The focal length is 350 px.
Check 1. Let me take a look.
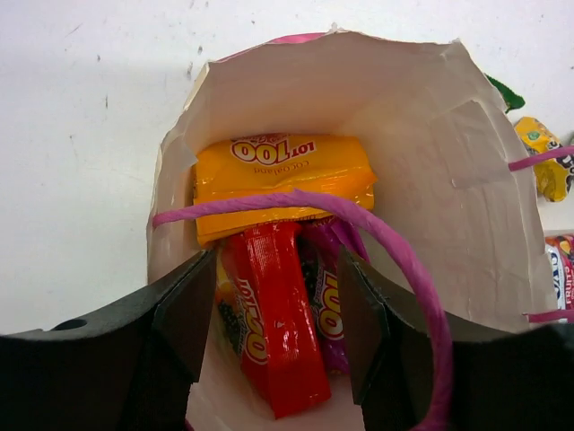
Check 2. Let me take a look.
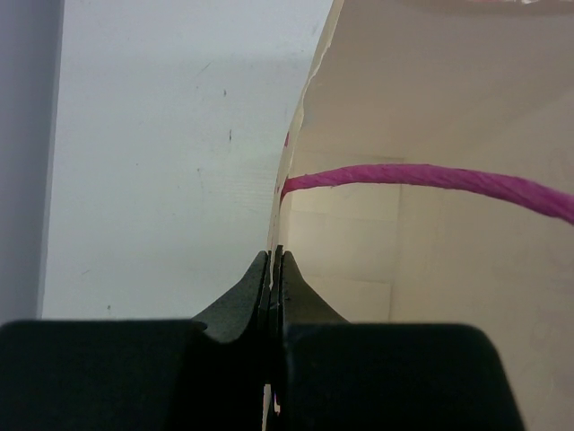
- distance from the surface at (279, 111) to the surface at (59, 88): 10.5 inches
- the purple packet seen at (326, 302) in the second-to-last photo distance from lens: 10.7 inches
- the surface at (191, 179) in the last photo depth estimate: 15.1 inches
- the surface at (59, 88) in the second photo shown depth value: 16.1 inches
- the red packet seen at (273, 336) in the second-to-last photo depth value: 9.3 inches
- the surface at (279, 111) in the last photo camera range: 14.8 inches
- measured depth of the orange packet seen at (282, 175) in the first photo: 10.1 inches
